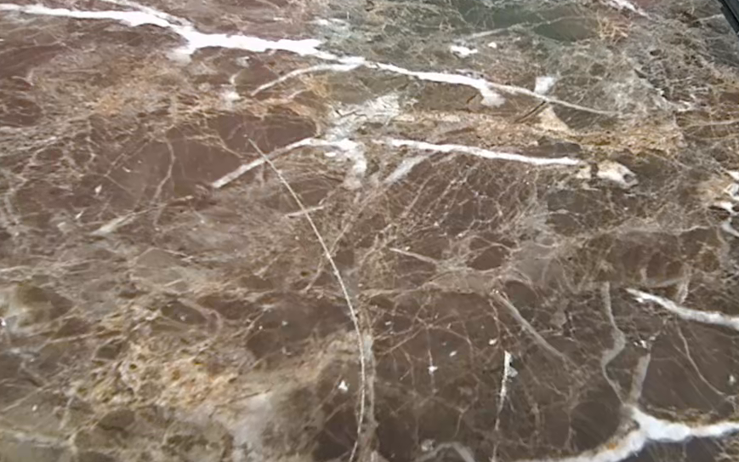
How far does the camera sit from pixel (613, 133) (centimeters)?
24.4
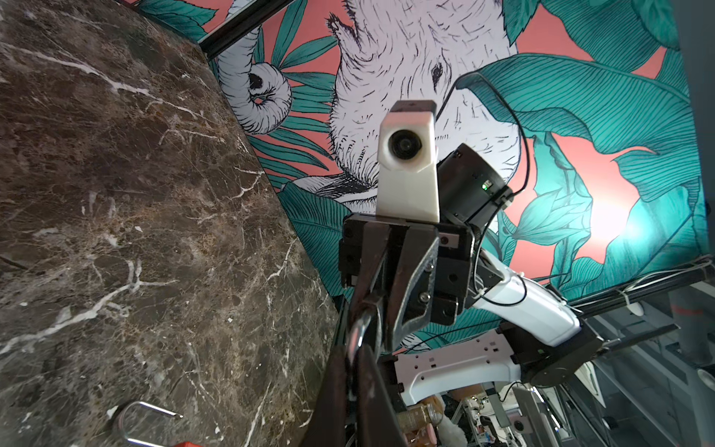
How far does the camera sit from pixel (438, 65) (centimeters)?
60.2
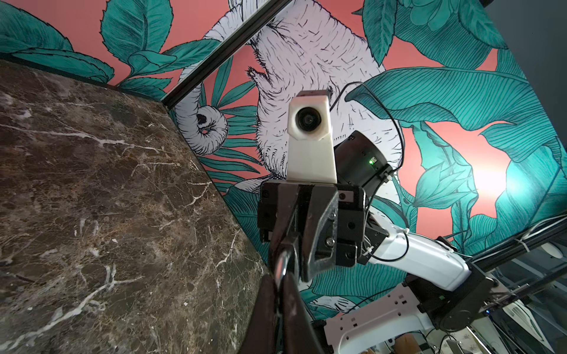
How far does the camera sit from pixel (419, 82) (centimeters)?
61.2
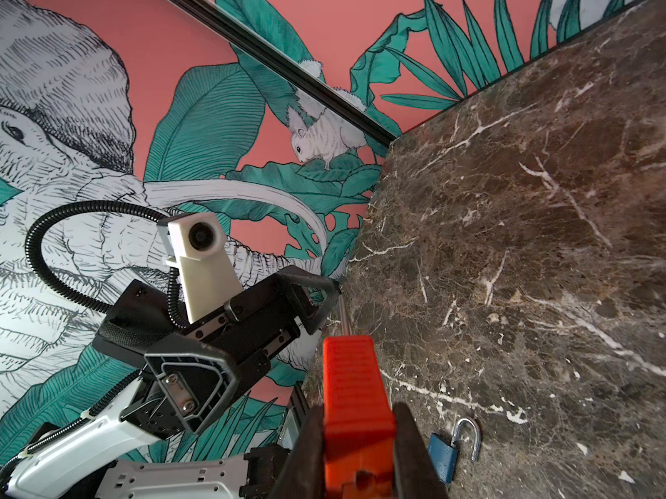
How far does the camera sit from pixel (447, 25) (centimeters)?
47.2
